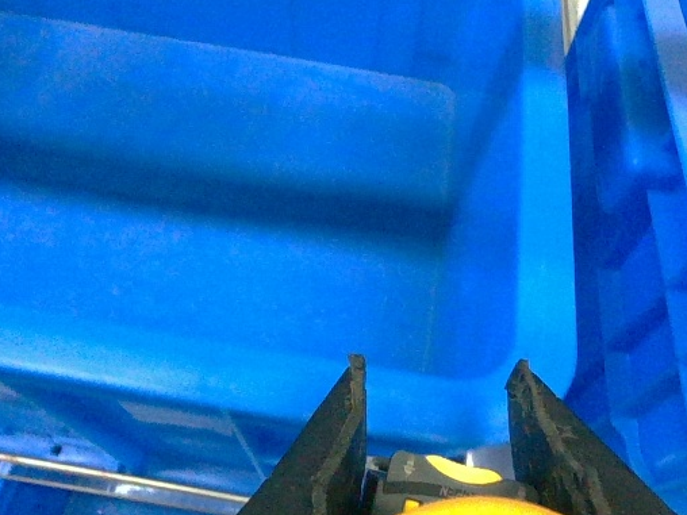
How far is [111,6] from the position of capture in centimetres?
41.7

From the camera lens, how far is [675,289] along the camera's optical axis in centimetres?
15.6

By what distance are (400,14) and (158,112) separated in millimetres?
183

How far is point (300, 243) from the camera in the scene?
34.0 cm

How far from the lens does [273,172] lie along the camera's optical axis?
0.37 m

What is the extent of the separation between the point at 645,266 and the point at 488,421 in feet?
0.33

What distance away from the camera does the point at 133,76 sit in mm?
412

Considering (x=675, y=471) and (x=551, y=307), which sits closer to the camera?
(x=551, y=307)

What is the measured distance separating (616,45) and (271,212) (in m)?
0.22

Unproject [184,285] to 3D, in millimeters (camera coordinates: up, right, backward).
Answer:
(-17, -91, -324)

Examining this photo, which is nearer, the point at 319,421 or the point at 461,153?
the point at 319,421

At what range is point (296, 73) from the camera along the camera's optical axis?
1.356 ft

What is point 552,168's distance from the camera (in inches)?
6.27

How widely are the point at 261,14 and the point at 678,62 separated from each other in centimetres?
29.4

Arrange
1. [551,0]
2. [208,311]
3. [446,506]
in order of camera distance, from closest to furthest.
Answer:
1. [446,506]
2. [551,0]
3. [208,311]

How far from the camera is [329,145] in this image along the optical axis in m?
0.38

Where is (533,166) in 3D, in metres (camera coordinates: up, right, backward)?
(0.027, 0.057, -0.159)

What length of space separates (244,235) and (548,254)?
0.23 metres

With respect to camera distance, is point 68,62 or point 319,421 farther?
point 68,62

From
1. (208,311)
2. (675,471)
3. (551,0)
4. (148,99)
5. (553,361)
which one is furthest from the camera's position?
(148,99)

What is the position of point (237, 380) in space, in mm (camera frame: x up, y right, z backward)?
(-27, -23, -122)

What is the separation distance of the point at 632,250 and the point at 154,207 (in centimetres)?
28.0

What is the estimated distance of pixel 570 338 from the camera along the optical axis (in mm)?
127
